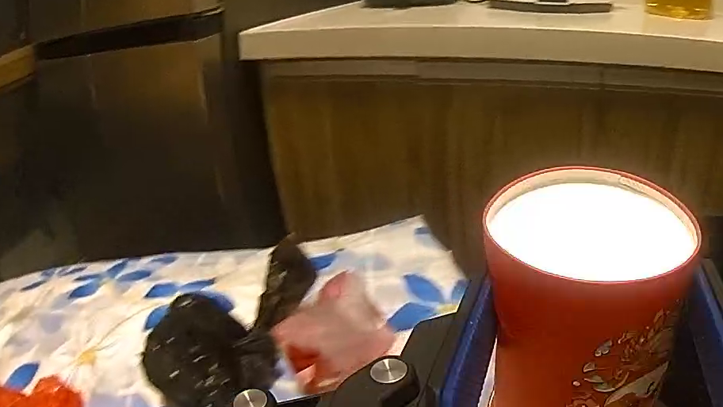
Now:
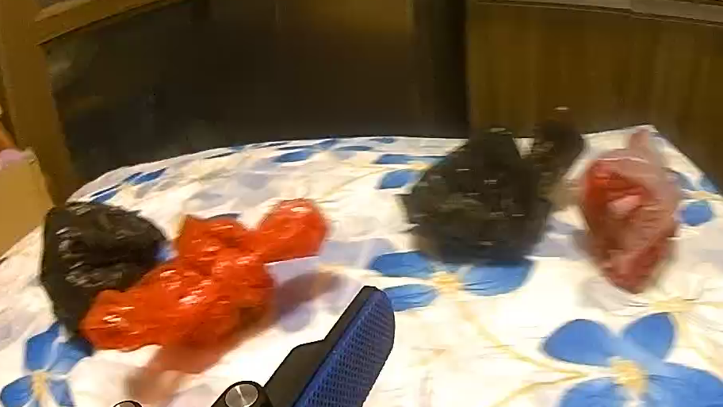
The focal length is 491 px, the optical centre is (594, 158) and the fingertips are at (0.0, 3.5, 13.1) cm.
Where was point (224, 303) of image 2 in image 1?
out of view
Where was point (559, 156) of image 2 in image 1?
[298, 284]
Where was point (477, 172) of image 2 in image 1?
[182, 341]
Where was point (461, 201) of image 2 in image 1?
[176, 370]
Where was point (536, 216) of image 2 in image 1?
[248, 374]
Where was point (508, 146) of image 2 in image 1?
[203, 310]
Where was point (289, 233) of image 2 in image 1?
out of view
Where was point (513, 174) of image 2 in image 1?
[212, 339]
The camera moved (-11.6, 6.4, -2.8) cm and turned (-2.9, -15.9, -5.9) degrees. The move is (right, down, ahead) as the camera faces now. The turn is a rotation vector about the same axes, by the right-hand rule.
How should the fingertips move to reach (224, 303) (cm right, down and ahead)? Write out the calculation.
Match in image 1: out of view, so can't triangulate
Depth ≈ 19.2 cm
Right of the camera ≈ -19.2 cm
Down from the camera ≈ 7.5 cm
From the fingertips = (right, down, depth) − fingertips = (-19.2, 7.5, 19.2) − (0.0, 3.5, 13.1) = (-19.2, 4.0, 6.1) cm
Between the fingers? no
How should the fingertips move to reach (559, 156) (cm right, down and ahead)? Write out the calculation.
Match in image 1: (298, 284)
Lens distortion: too large to triangulate
Depth ≈ 39.6 cm
Right of the camera = (x − centre x) × depth ÷ focal length = (559 − 594) × 39.6 ÷ 491 = -2.8 cm
Down from the camera = (y − centre y) × depth ÷ focal length = (156 − 158) × 39.6 ÷ 491 = -0.2 cm
From the fingertips = (right, down, depth) − fingertips = (-2.8, -0.2, 39.6) − (0.0, 3.5, 13.1) = (-2.8, -3.7, 26.5) cm
Between the fingers? no
